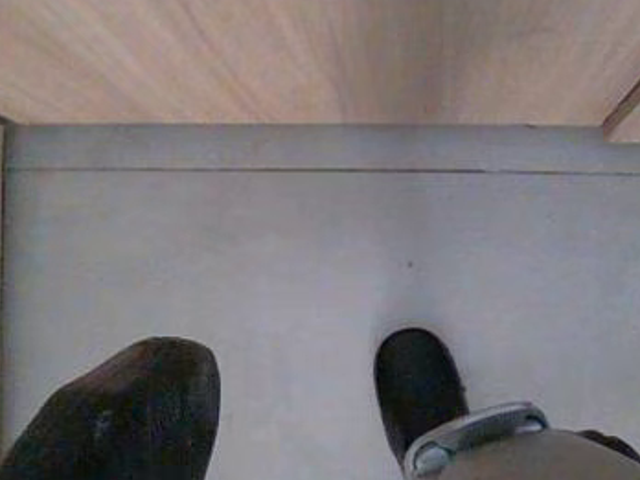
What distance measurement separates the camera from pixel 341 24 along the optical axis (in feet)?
1.35

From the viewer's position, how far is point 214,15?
40.3 centimetres

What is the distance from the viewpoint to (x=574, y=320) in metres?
0.61

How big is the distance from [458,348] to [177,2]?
36.5 cm

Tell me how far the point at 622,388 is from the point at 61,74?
48.7 cm

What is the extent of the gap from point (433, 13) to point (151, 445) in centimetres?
35.1

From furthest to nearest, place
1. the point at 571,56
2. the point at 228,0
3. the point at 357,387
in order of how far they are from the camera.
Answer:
the point at 357,387 → the point at 571,56 → the point at 228,0

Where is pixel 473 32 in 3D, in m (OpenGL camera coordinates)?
(0.084, 0.112, -0.413)

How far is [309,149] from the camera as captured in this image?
25.54 inches

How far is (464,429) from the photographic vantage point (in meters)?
0.34

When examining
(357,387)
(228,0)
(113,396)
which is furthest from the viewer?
(357,387)

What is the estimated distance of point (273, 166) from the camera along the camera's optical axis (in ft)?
2.14

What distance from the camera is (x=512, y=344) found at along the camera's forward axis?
2.026ft

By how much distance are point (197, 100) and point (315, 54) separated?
0.13 meters

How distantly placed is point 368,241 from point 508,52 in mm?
238

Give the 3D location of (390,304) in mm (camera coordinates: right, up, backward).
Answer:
(61, -56, -632)

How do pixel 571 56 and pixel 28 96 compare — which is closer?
pixel 571 56

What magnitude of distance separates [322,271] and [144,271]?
15.3 centimetres

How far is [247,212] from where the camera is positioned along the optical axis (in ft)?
2.14

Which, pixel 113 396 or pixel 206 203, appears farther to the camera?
pixel 206 203

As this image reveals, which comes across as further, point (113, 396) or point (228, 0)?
point (228, 0)

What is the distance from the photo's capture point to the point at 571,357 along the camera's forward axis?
610mm

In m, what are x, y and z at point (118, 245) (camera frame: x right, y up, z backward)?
(-0.170, -0.007, -0.665)
